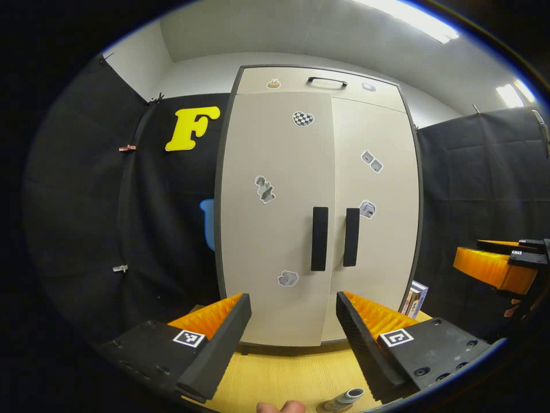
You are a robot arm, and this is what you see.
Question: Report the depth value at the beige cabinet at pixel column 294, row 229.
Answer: 359 millimeters

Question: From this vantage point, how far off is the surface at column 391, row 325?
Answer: 68 millimeters

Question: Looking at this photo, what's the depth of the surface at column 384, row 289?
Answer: 395 millimeters

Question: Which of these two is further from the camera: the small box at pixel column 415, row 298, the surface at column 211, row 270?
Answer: the surface at column 211, row 270

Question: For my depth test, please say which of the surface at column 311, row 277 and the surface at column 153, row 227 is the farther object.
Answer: the surface at column 153, row 227

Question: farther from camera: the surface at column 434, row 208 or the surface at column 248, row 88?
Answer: the surface at column 434, row 208

